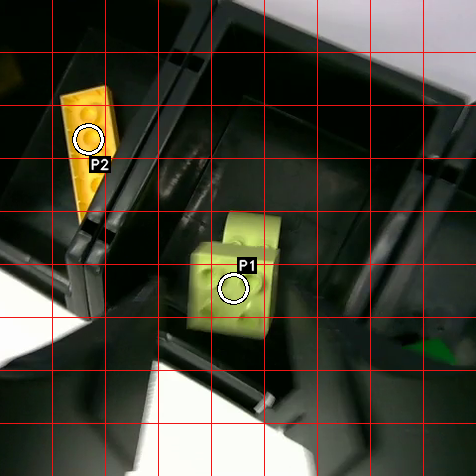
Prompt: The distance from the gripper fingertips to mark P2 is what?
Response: About 152 millimetres

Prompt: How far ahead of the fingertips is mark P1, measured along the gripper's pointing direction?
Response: About 33 millimetres

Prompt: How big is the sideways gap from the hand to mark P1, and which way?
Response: 5 millimetres right

